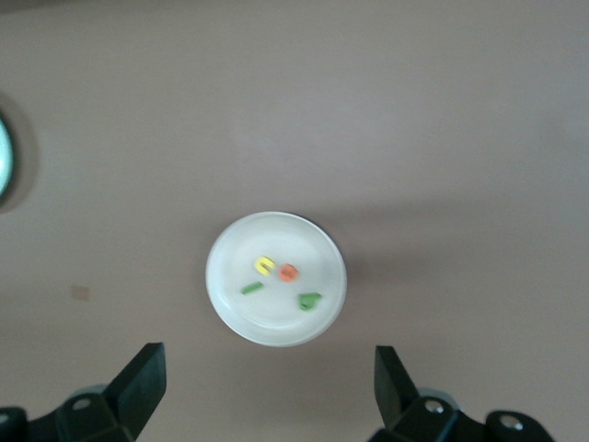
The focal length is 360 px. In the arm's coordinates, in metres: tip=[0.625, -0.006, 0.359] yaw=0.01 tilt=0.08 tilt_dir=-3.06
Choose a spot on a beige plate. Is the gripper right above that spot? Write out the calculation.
Beige plate: at (230, 313)
Going straight down, the gripper lands at: (307, 234)
Offset right in the picture: about -0.115 m
Offset up in the picture: about -0.119 m
Picture right, in the arm's axes = (cos(yaw), sin(yaw)) = (cos(0.01), sin(0.01)) = (1.000, 0.010)
Picture up, in the arm's axes = (-sin(yaw), cos(yaw)) = (-0.010, 1.000)
Move = offset right * picture right + offset up * picture up = -0.115 * (1.000, 0.010) + (-0.119) * (-0.010, 1.000) = (-0.114, -0.120) m
Goal = tip + move = (0.625, -0.006) + (-0.114, -0.120) = (0.511, -0.126) m
Distance to move = sqrt((-0.114)^2 + (-0.120)^2) = 0.166 m
Lined up (within 0.02 m)? 0.166 >= 0.02, so no
